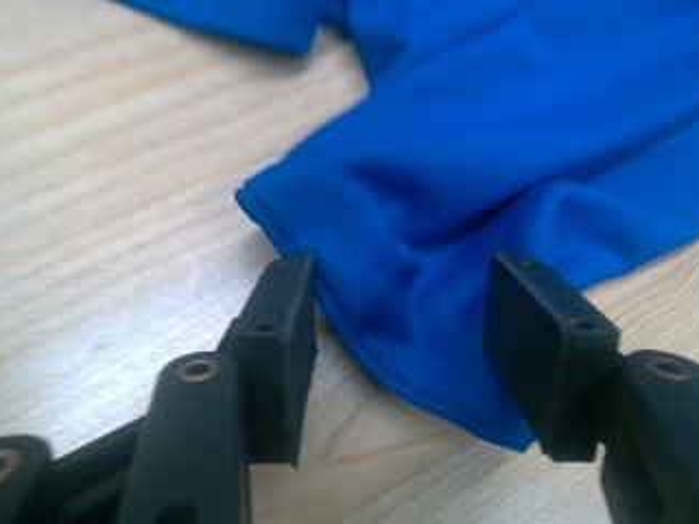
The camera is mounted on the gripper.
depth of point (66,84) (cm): 13.6
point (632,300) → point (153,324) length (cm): 13.3
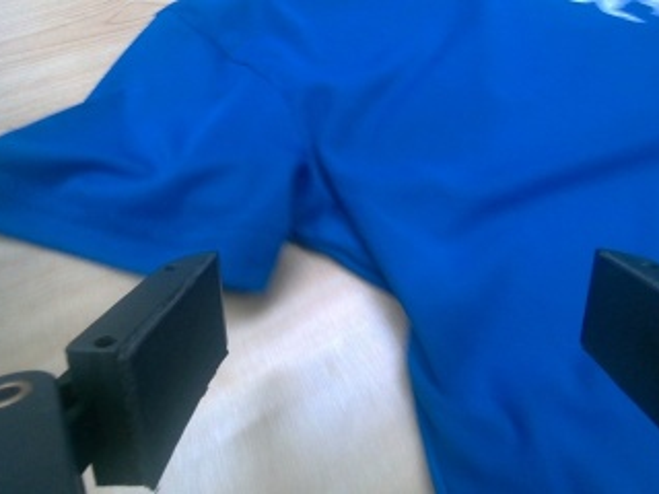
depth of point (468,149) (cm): 18.3
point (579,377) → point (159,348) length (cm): 12.5
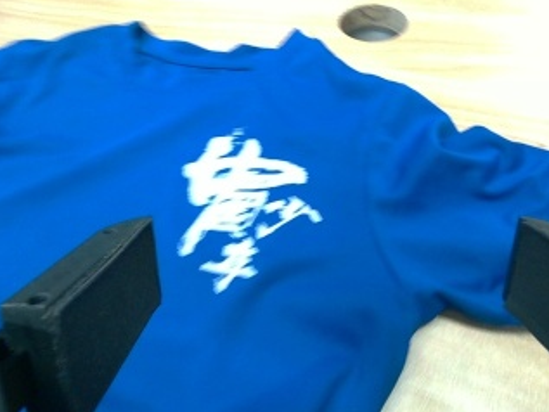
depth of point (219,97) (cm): 24.1
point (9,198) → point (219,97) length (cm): 13.0
